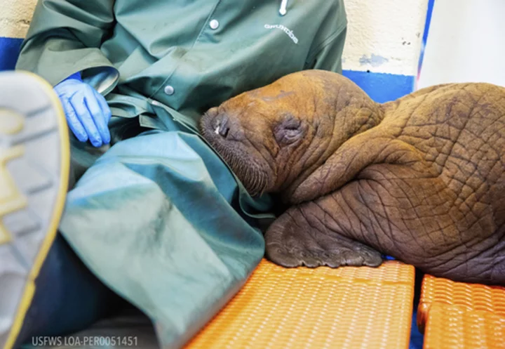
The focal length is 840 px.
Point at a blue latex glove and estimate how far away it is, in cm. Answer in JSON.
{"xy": [85, 110], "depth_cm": 131.3}
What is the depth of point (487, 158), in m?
1.314
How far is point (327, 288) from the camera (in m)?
1.248
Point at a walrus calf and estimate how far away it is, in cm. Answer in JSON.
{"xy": [373, 173], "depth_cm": 135.7}
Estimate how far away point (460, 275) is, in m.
1.335
